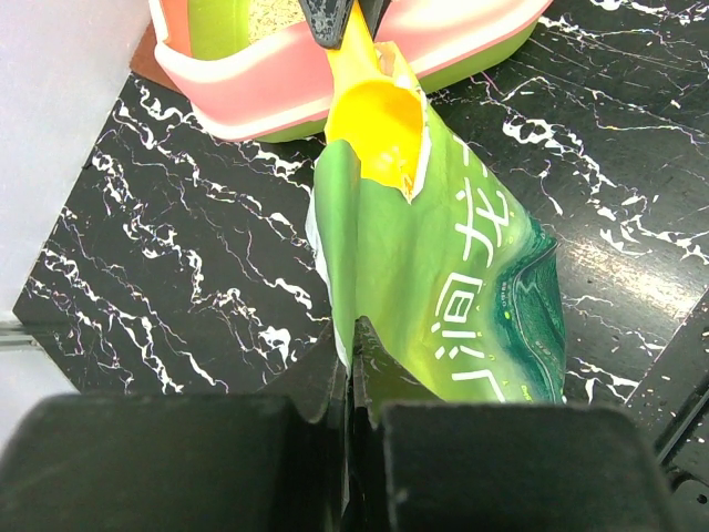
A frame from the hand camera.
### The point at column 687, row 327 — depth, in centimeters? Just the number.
32.5

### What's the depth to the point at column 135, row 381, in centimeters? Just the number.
53.5

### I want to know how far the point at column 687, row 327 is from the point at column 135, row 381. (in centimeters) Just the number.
57.5

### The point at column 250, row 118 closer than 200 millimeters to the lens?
No

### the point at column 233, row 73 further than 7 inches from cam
Yes

